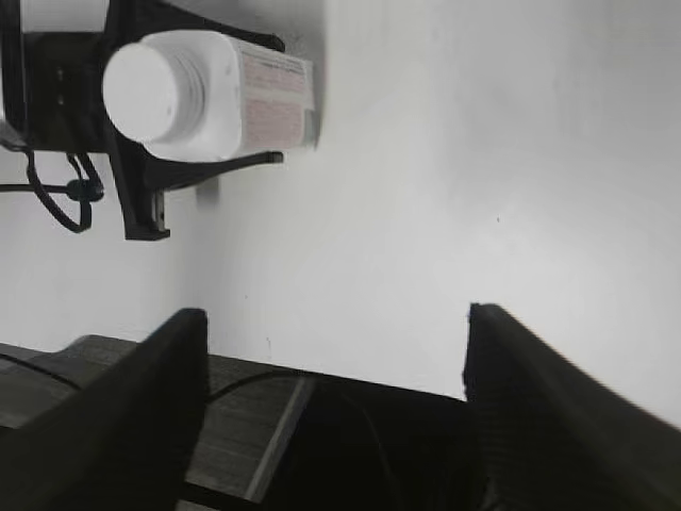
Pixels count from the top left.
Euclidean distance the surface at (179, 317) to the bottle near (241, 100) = 6 in
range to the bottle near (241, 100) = 10 in
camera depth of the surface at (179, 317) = 4 in
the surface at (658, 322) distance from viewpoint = 10 in
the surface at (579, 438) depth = 3 in
